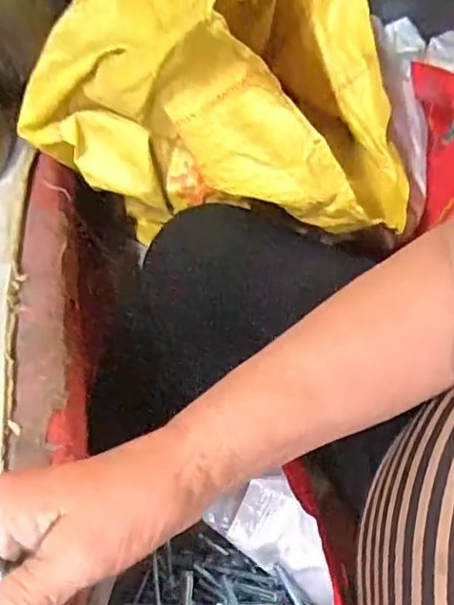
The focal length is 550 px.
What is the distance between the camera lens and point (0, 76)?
0.52 meters

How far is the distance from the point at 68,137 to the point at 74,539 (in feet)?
1.14

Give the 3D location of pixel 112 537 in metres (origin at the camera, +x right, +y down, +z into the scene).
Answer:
(-0.049, 0.103, 0.226)

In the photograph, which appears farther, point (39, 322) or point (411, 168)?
point (411, 168)

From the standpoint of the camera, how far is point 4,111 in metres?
0.52

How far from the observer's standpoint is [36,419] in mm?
392

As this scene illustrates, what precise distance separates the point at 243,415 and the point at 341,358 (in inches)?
2.62

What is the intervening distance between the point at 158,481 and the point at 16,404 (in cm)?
19.5

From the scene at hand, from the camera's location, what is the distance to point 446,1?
66.8cm

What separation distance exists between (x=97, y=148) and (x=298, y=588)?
40.2 cm

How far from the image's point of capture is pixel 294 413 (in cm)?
28.0

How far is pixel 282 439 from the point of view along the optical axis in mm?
280

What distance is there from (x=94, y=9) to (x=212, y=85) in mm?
145

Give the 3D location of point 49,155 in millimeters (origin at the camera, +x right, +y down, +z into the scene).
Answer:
(-139, -104, 523)

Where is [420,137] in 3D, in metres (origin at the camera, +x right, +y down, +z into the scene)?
(0.207, -0.159, 0.619)

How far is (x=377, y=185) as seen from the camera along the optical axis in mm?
573

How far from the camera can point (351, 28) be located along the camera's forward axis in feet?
1.71

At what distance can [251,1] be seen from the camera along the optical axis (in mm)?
541

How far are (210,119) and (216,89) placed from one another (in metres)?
0.02
